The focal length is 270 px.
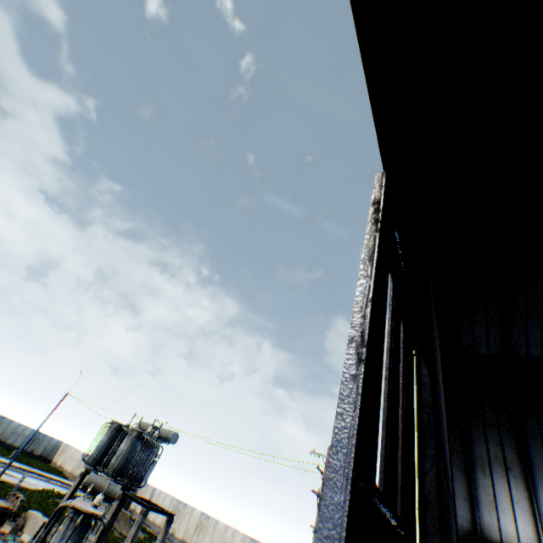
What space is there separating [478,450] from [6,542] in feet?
73.8

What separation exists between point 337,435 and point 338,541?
0.70 meters

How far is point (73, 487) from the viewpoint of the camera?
17188mm

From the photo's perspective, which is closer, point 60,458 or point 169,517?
point 169,517

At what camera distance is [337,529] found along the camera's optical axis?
2.04 metres

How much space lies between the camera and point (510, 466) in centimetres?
851

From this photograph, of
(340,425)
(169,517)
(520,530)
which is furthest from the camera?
(169,517)

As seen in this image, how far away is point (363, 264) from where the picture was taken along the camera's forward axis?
4.01 meters

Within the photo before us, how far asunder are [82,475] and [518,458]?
2311cm

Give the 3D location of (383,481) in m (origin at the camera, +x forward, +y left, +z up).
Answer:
(3.58, -1.48, -2.77)

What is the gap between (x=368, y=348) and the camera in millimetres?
3377

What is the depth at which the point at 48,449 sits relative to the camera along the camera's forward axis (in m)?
46.5

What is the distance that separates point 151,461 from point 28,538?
6525mm

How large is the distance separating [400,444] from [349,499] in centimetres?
369

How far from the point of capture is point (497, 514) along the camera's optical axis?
811cm

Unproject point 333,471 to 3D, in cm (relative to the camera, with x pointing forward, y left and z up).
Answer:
(231, -53, -170)

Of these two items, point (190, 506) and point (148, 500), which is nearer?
point (148, 500)

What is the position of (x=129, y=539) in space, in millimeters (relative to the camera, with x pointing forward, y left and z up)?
(13555, 7095, -13364)

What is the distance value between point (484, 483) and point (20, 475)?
43928mm

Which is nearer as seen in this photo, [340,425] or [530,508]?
[340,425]

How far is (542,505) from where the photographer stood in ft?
25.6

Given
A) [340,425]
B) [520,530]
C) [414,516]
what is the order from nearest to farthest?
[340,425] → [414,516] → [520,530]

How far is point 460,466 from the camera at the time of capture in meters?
9.04
